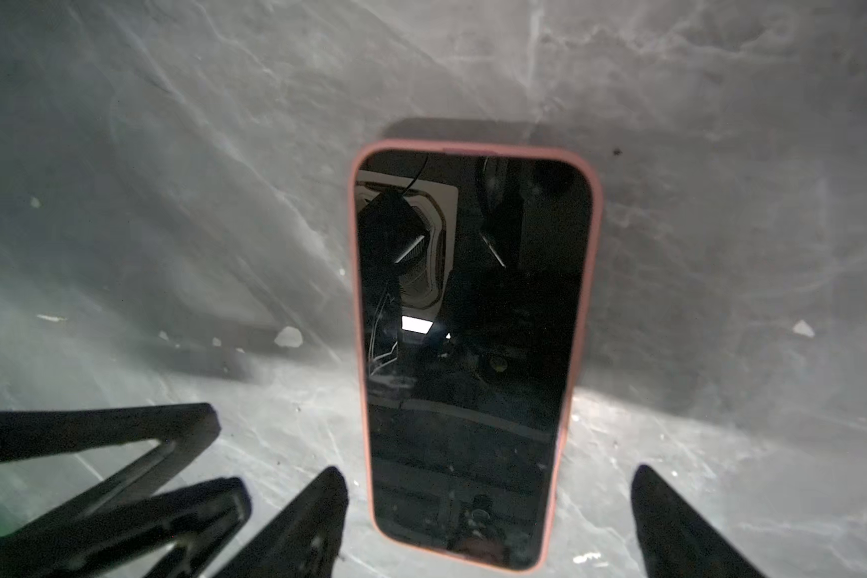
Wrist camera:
- At what distance from the camera does the phone case at [470, 147] appear in centimetres?
- 9.7 cm
- Is the phone case at [470, 147]'s width under 12 cm?
- yes
- Report the longest visible dimension of the phone case at [470, 147]. In centimetres, please.
- 15.5 cm
